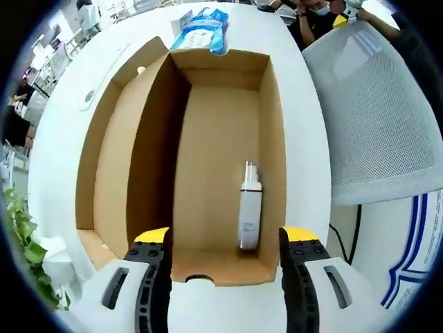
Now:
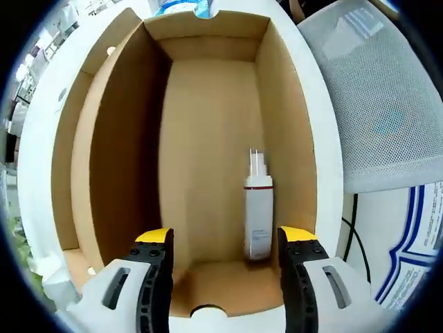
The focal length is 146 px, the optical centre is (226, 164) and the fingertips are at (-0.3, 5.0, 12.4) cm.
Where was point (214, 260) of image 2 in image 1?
[212, 245]
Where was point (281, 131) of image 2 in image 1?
[269, 149]
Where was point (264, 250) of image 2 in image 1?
[252, 241]
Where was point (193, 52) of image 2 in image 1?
[208, 80]
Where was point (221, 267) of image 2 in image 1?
[216, 251]
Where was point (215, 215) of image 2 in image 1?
[216, 210]
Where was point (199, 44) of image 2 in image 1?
[213, 74]
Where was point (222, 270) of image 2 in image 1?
[217, 254]
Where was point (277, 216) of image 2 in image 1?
[264, 214]
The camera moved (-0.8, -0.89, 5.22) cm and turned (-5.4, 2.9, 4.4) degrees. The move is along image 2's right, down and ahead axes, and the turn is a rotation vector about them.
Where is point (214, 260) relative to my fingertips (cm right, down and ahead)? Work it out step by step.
In image 1: (212, 245)
Lens distortion: too large to triangulate
Depth by eye ≈ 15.1 cm
Right of the camera ≈ -1.5 cm
Down from the camera ≈ 11.7 cm
Offset = (right, down, depth) − fingertips = (-1.5, 11.7, 15.1) − (-0.3, 5.0, 12.4) = (-1.2, 6.7, 2.7) cm
Between the fingers? no
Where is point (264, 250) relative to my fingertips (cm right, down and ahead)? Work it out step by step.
In image 1: (252, 241)
Lens distortion: too large to triangulate
Depth by eye ≈ 13.3 cm
Right of the camera ≈ 4.1 cm
Down from the camera ≈ 9.1 cm
Offset = (right, down, depth) − fingertips = (4.1, 9.1, 13.3) − (-0.3, 5.0, 12.4) = (4.4, 4.1, 0.9) cm
Between the fingers? no
